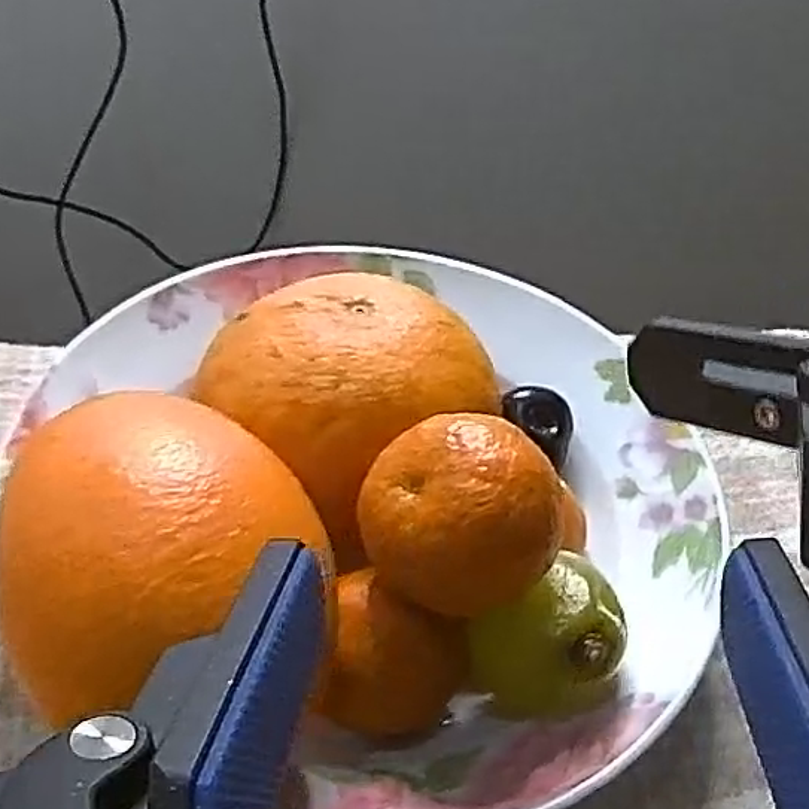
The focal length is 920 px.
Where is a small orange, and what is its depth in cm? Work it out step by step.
Position in the image: (462, 513)
Opposite edges: (390, 585), (532, 442)
Size in the image = √((532 - 390)² + (585 - 442)²) = 202 px
Real size ≈ 3.7 cm
Distance from the camera = focal length × real size / size in the image = 920 × 3.7 / 202 = 16.9 cm
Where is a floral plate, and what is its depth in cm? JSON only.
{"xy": [478, 781], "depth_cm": 16.3}
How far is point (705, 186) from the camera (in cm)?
63.0
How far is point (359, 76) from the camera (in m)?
0.516
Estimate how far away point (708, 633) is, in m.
0.189
